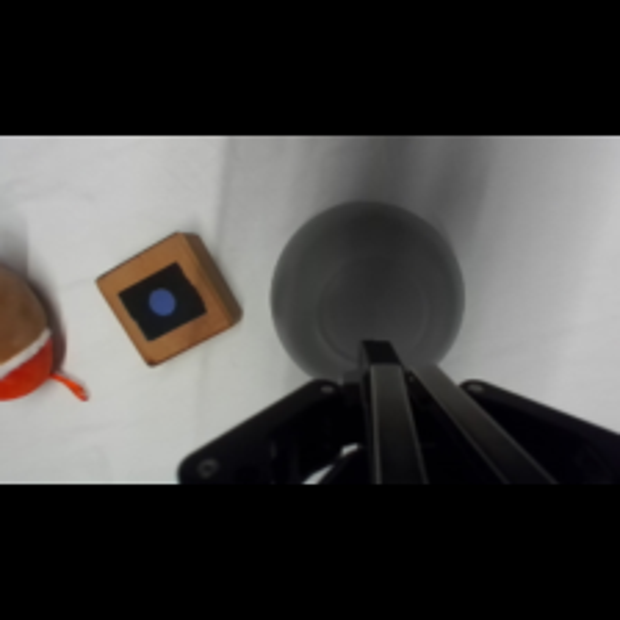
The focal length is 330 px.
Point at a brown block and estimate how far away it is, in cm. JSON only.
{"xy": [150, 294], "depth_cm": 28.5}
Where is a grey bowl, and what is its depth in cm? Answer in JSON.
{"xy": [358, 272], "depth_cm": 25.0}
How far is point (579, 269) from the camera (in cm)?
30.3
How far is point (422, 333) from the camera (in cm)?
25.6
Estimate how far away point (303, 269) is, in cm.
26.1
